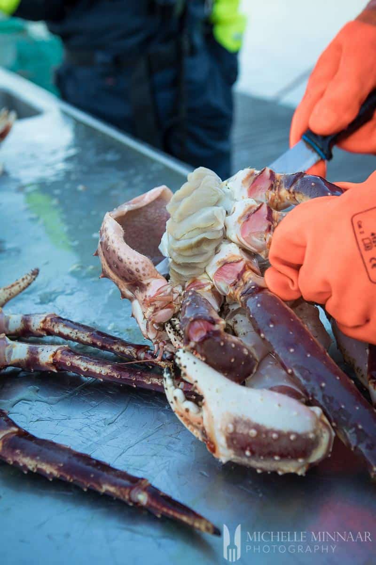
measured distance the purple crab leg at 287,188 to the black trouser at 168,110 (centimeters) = 98.6
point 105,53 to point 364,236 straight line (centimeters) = 110.5
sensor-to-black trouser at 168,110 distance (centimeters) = 181.2
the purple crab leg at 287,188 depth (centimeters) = 88.1
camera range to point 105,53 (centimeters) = 170.2
